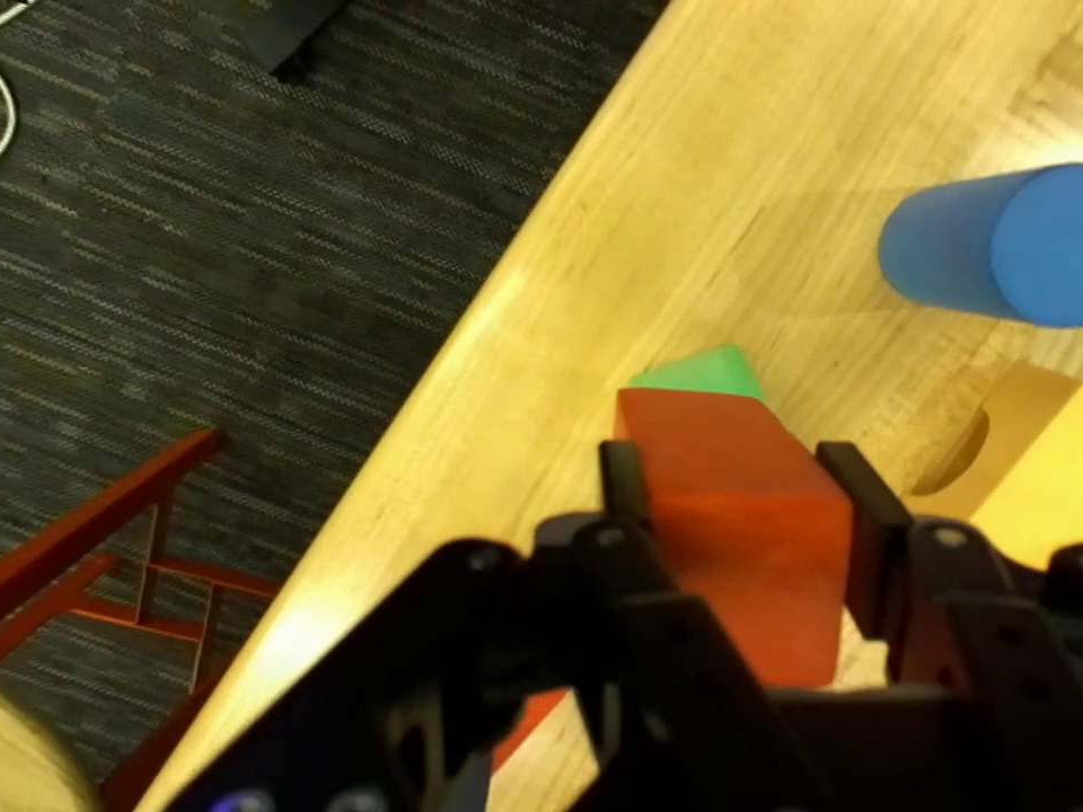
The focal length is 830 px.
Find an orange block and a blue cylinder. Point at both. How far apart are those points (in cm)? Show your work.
Orange block: pixel (749, 505), depth ≈ 13.8 cm
Blue cylinder: pixel (1020, 246), depth ≈ 18.8 cm
Difference across the image ≈ 8.9 cm
Depth difference = 18.8 − 13.8 = 5.0 cm
Straight-line distance = √(difference across the image² + depth difference²) = √(8.9² + 5.0²) = 10.2 cm
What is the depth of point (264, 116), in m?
1.14
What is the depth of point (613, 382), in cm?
27.5
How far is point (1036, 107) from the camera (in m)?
0.26
